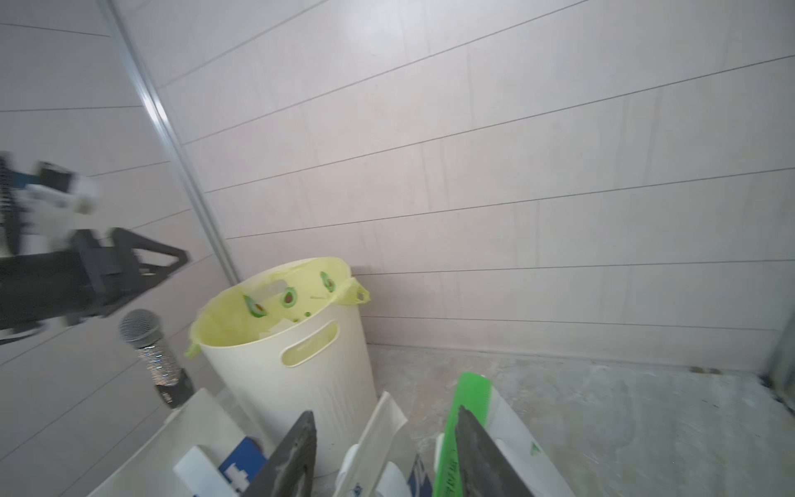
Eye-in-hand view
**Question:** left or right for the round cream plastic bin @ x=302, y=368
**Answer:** Hmm, left.

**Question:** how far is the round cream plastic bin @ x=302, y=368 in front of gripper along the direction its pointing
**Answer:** Estimated 9.0 in.

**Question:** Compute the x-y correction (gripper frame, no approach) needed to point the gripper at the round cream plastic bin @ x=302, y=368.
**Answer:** Move 4.7 in left and 8.3 in down.

